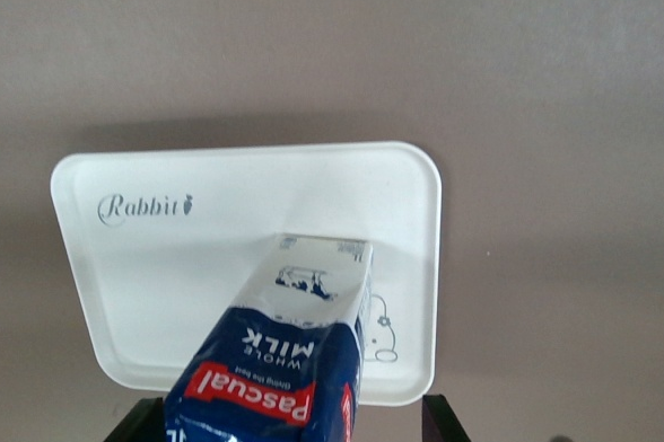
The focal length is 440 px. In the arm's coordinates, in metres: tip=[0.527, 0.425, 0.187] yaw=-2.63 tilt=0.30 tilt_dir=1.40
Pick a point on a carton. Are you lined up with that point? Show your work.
Carton: pixel (280, 378)
Going straight down, the gripper lands at: (334, 288)
Offset right in the picture ≈ -0.012 m
Offset up in the picture ≈ -0.009 m
Picture right, in the arm's axes = (cos(yaw), sin(yaw)) = (cos(-2.63), sin(-2.63)) = (-0.872, -0.490)
Picture up, in the arm's axes = (-sin(yaw), cos(yaw)) = (0.490, -0.872)
Move = offset right * picture right + offset up * picture up = -0.012 * (-0.872, -0.490) + (-0.009) * (0.490, -0.872) = (0.006, 0.014) m
Target = tip + move = (0.527, 0.425) + (0.006, 0.014) = (0.533, 0.439) m
Distance to move = sqrt(0.006^2 + 0.014^2) = 0.015 m
Lined up (within 0.02 m)? 0.015 < 0.02, so yes
